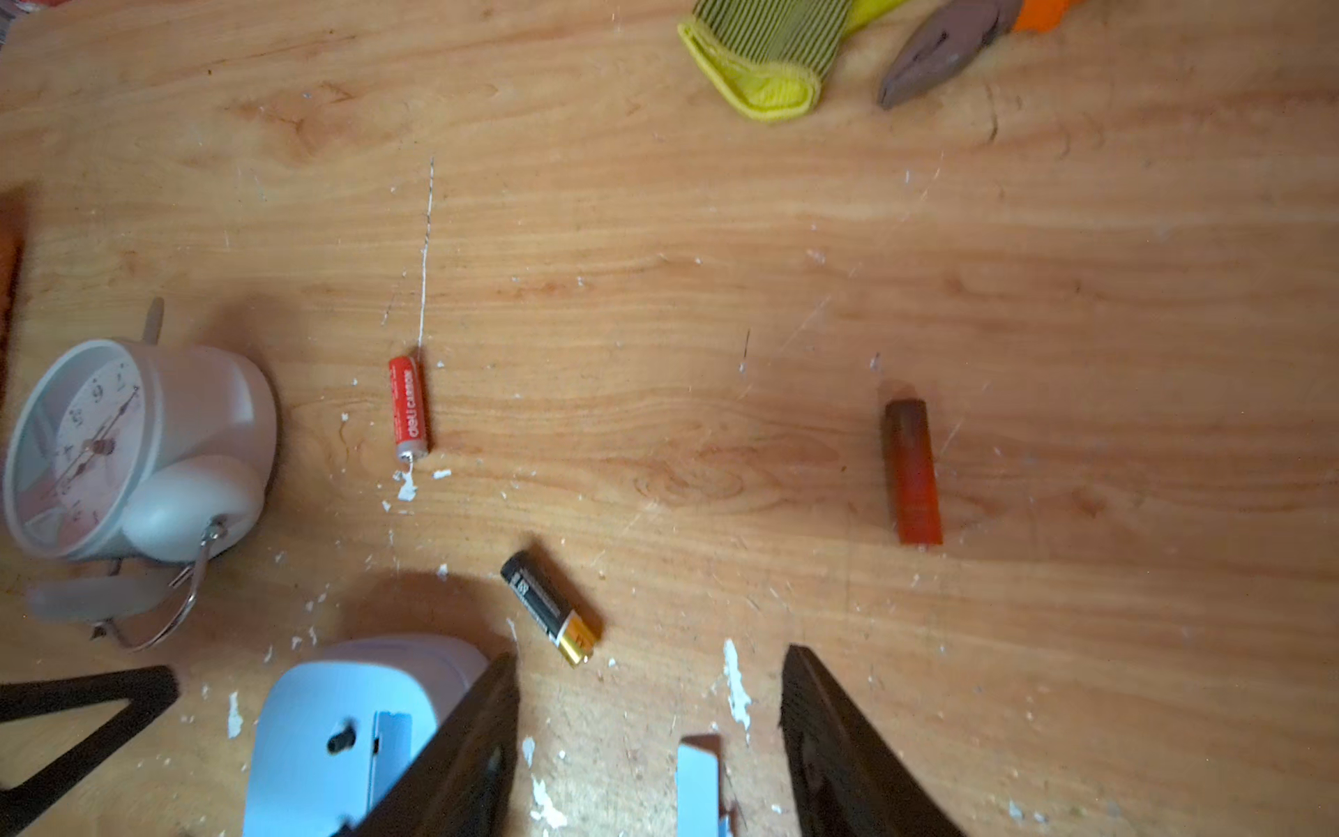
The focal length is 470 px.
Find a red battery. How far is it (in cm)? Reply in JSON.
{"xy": [408, 409], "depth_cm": 22.8}
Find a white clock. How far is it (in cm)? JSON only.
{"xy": [137, 448], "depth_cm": 21.0}
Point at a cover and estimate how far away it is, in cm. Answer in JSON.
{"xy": [699, 782], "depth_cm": 17.2}
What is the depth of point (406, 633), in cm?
21.7
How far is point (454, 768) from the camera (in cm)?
6.5
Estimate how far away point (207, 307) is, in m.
0.299
